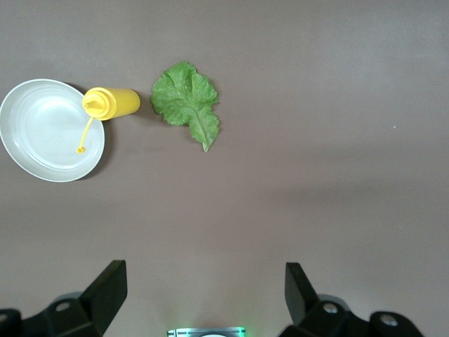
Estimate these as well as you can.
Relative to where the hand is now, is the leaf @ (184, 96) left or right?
left
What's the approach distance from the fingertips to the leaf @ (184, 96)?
approx. 14.6 in
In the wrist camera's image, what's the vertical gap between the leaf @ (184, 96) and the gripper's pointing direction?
up by 6.2 in
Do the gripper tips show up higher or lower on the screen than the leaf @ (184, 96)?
lower
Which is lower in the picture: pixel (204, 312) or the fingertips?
pixel (204, 312)
